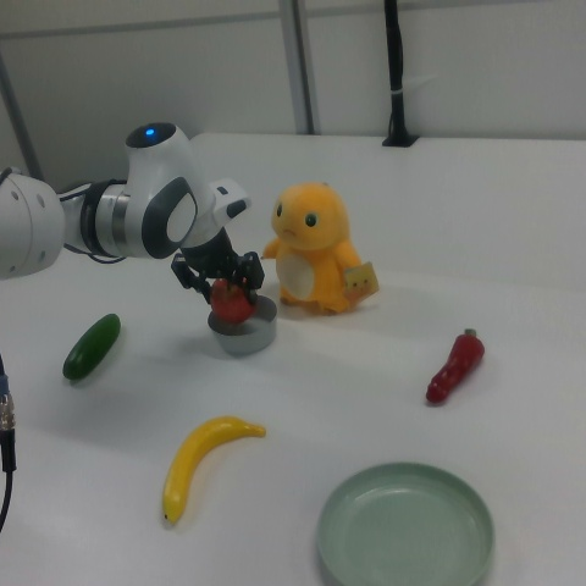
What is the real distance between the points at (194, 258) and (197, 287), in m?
0.110
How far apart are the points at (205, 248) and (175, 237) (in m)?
0.130
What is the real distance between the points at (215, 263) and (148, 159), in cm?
21.9
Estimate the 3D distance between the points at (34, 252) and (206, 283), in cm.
50.1
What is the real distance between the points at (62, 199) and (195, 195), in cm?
17.8
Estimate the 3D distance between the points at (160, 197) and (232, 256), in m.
0.219
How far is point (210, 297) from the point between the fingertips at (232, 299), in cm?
3.7
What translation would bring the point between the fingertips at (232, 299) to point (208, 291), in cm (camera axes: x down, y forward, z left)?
-1.4, -0.4, 4.0
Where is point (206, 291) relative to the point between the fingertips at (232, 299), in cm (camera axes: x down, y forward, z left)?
-1.4, -0.8, 4.2
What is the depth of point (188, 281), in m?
1.191
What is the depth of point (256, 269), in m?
1.134
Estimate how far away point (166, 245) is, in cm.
94.6
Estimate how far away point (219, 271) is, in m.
1.133
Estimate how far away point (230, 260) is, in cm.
112.0
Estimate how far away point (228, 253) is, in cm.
111.2
